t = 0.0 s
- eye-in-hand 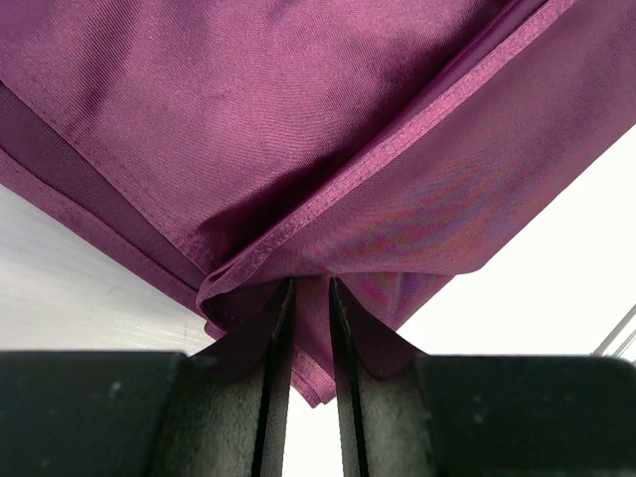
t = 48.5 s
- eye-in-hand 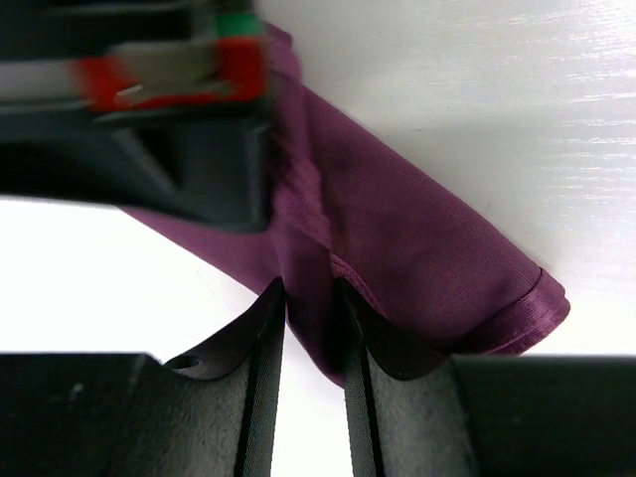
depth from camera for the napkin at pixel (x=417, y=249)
Maybe 13.1 cm.
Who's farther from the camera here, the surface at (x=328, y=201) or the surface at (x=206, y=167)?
The surface at (x=328, y=201) is deeper.
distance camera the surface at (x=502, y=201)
Maybe 12.1 cm.
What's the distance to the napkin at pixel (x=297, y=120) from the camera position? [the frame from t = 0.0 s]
It's about 12.3 cm away.
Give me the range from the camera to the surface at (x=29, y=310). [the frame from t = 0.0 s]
The surface at (x=29, y=310) sits about 12.6 cm away.
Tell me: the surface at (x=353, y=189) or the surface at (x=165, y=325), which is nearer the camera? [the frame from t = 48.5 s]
The surface at (x=353, y=189) is closest.
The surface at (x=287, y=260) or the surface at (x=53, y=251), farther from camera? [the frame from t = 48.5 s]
That's the surface at (x=53, y=251).
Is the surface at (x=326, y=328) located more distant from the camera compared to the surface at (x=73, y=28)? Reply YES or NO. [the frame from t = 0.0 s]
YES.
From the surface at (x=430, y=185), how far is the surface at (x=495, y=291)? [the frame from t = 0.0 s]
Close to 8.5 cm.
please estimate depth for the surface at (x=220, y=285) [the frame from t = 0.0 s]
Roughly 12.6 cm from the viewpoint.
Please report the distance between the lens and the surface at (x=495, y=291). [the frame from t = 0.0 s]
I'd estimate 19.7 cm.
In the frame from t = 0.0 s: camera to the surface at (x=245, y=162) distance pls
Approximately 12.2 cm.
